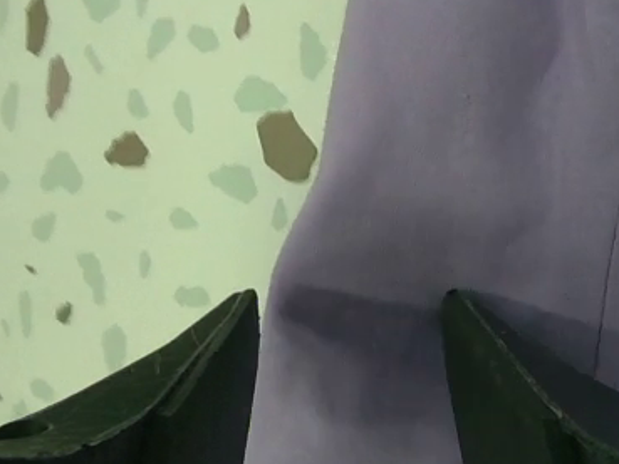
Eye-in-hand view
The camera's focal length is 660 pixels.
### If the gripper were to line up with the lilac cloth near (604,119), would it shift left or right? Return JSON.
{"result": "right"}

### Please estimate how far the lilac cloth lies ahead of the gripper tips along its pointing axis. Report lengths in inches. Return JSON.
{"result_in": 0.8}

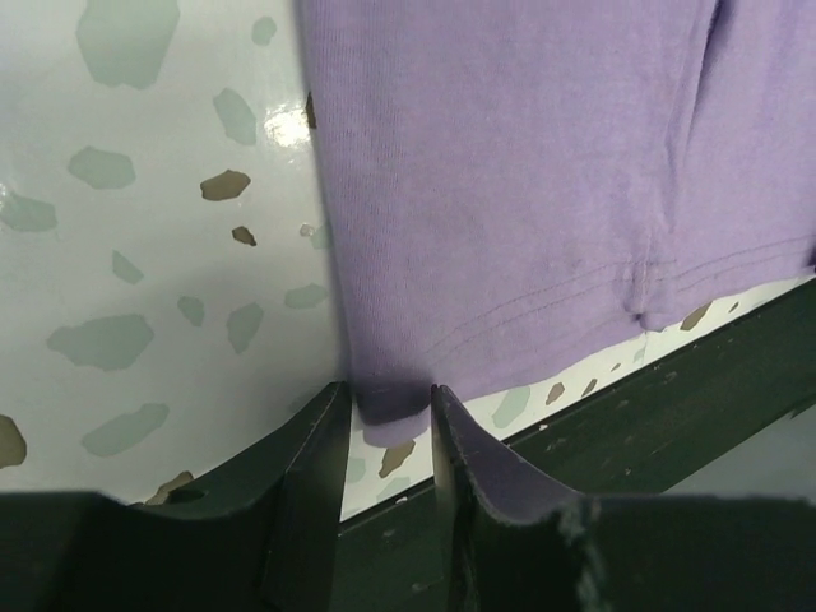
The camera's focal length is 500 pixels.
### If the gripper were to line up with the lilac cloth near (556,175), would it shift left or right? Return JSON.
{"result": "right"}

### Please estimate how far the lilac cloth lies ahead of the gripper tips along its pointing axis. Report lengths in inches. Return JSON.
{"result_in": 1.7}

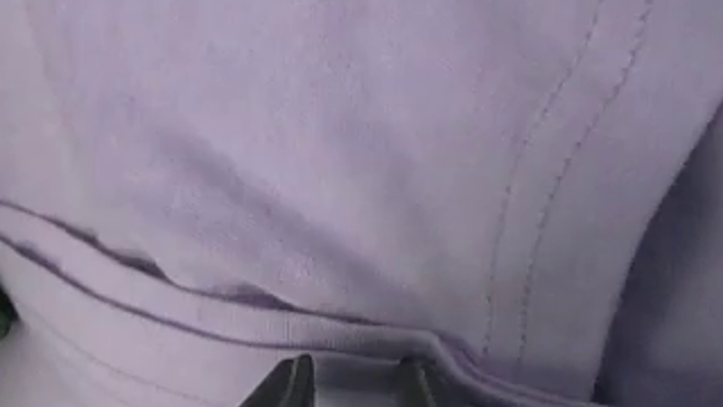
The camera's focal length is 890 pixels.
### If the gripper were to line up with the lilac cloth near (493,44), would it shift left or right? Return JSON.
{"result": "right"}

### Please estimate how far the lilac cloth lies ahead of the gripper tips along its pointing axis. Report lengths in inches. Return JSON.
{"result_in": 0.9}

